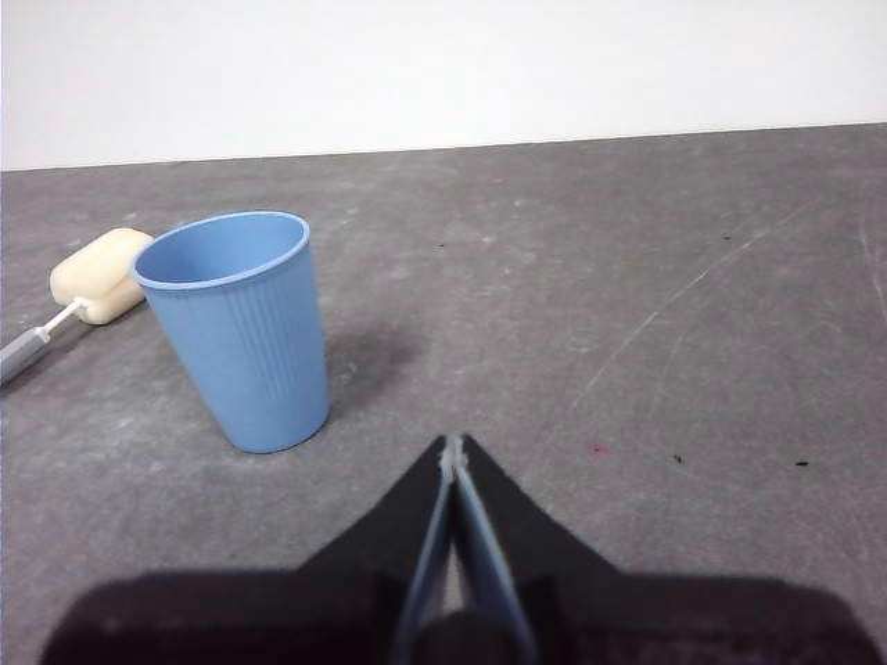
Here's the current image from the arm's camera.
Q1. How far from the camera would you say the table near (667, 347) is? No need to be exact.
A1. About 363 millimetres.

Q2. Camera distance of the cup? No need to be exact.
A2. About 266 millimetres.

Q3. For a 40 millimetres opening, is the cup narrow enough? Reply YES or NO.
A3. NO.

Q4. What is the longest dimension of the cup? No need to be exact.
A4. About 121 millimetres.

Q5. Length of the straight line joining the cup near (244, 333) and the table? No need to be exact.
A5. About 234 millimetres.

